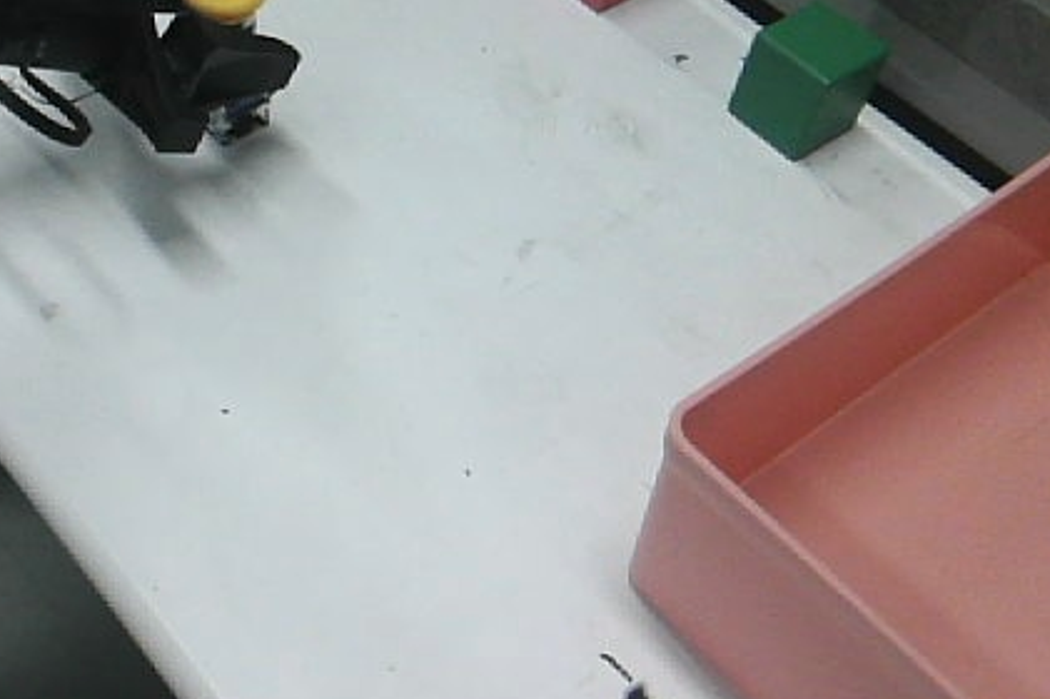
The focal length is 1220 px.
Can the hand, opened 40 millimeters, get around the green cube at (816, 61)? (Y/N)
N.

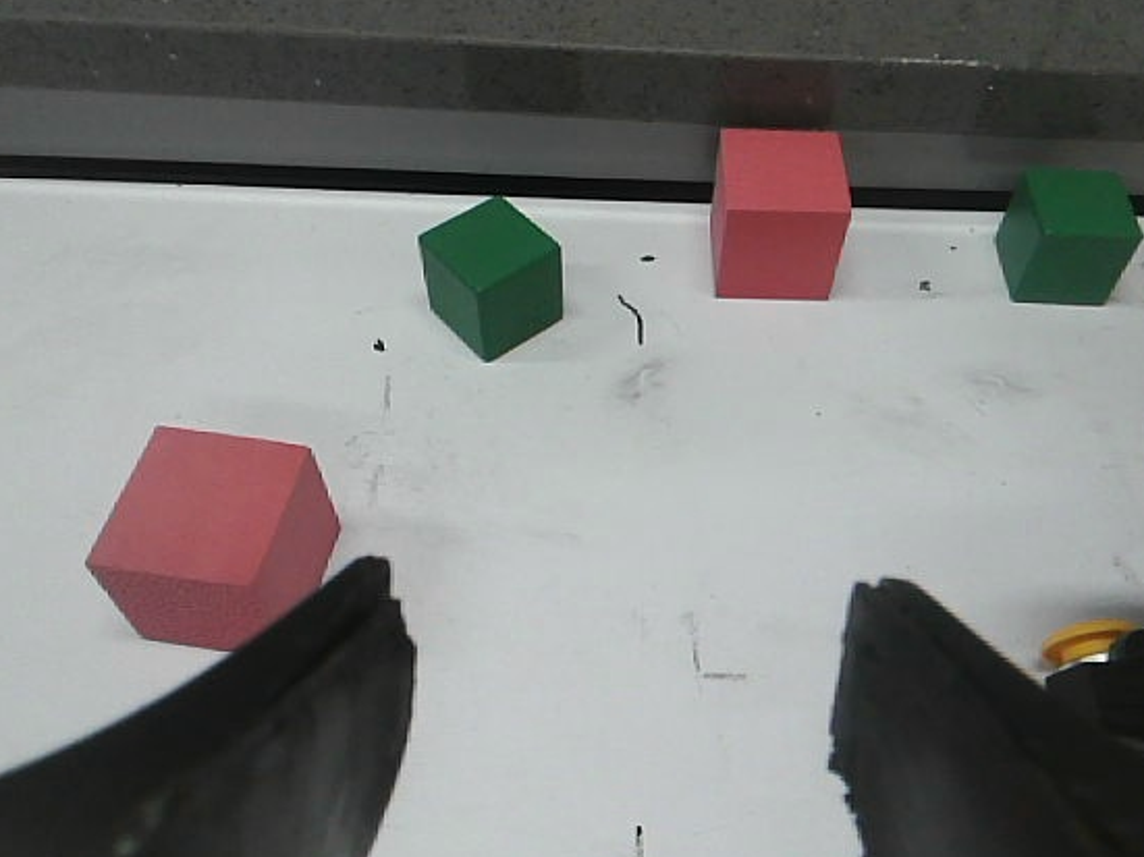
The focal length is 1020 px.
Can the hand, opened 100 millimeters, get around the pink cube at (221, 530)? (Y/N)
Y.

